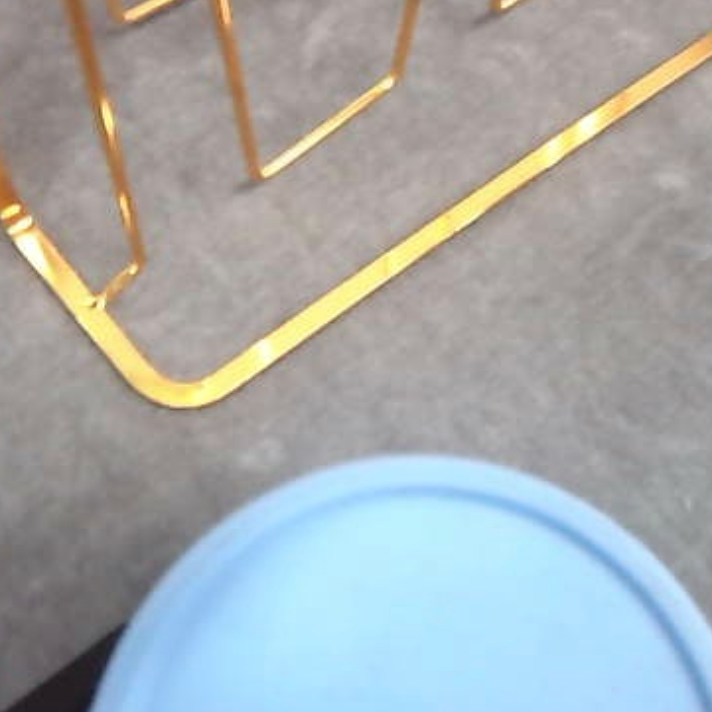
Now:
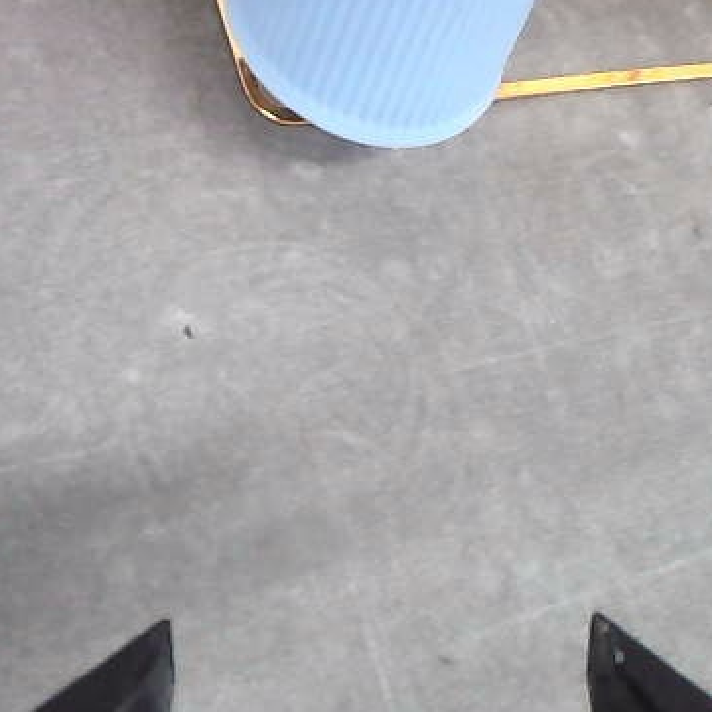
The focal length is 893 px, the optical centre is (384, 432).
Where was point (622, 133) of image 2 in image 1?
[659, 176]
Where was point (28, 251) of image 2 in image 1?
out of view
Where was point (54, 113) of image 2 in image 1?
out of view
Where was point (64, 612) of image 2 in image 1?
out of view
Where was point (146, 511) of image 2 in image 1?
out of view
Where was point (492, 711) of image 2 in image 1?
out of view
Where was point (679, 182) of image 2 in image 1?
out of view
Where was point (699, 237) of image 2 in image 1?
out of view
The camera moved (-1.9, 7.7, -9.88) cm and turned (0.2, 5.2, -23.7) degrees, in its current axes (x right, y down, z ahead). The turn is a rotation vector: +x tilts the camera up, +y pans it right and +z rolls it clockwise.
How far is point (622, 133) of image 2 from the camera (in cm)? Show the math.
In image 1: (659, 176)
Lens distortion: small
Without the rotation = (659, 176) rotated by (-0.2, -5.2, 23.7) degrees = (650, 298)
Parallax in y = 298 - 133 = 165 px
Pixels from centre = 298 - 432 = -134 px
Depth = (focal length * move down - pixels from centre * move ahead) / parallax = (893 * 7.7 - (-134) * (-9.88)) / 165 = (6876.1 - 1323.92) / 165 = 5552.18 / 165 = 33.6 cm
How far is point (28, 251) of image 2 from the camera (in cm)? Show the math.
In image 1: out of view, so can't triangulate
Depth: about 26.0 cm
